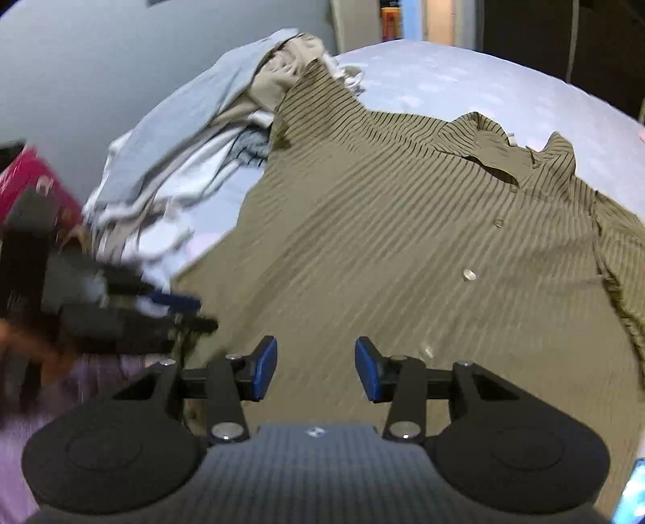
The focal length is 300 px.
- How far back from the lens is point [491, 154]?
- Maybe 41.5 cm.
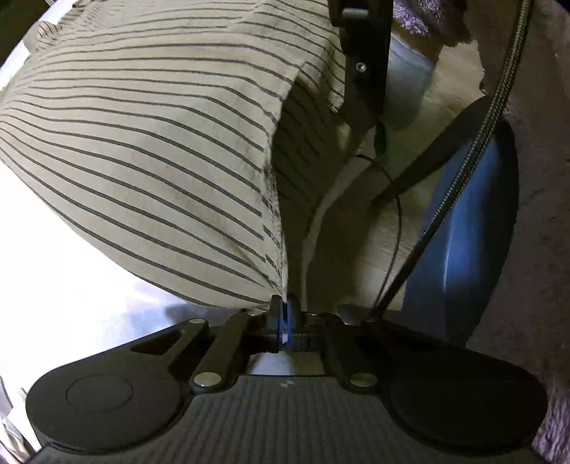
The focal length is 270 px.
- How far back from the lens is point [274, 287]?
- Maybe 13.4 cm.
